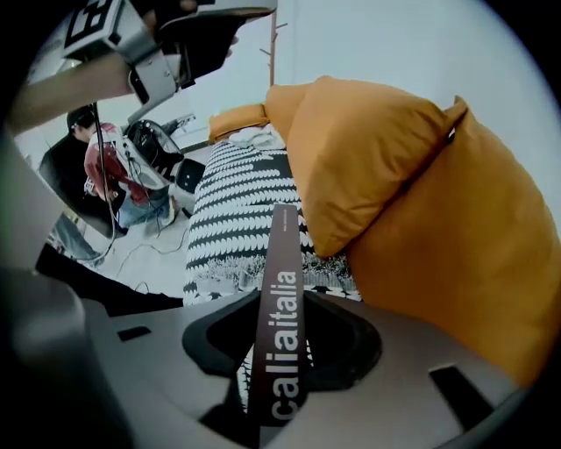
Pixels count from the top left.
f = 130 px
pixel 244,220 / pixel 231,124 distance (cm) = 65.4
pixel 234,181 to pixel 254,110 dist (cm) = 53.5
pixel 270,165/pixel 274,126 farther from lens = pixel 274,126
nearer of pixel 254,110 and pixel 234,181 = pixel 234,181
